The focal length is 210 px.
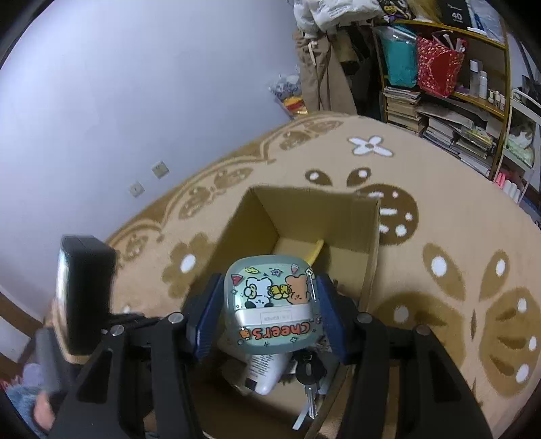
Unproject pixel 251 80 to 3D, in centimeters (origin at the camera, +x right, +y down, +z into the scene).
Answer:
(-10.7, -87.3, 104.4)

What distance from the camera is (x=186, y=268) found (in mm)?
336

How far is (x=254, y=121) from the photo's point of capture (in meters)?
1.210

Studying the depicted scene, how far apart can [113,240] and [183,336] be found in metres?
0.619

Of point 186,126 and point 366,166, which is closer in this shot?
point 366,166

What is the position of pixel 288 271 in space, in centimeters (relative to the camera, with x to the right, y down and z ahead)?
(1.1, 2.5, 11.1)

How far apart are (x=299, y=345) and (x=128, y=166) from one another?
1.338 meters

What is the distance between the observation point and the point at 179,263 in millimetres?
348

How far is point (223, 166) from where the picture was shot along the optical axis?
528 mm

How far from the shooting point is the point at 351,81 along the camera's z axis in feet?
2.994

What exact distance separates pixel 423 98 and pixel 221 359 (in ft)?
4.105

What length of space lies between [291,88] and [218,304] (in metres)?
1.284

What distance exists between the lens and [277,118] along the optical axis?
1.258 m

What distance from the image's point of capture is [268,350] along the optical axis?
3.64 inches

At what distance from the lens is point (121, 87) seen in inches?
29.21

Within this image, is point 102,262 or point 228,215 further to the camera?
point 228,215

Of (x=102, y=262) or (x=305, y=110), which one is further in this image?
(x=305, y=110)

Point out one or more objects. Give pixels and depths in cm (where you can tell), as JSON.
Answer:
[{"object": "cluttered shelf", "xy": [456, 101]}, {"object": "pale green case", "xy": [271, 304], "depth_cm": 10.0}]
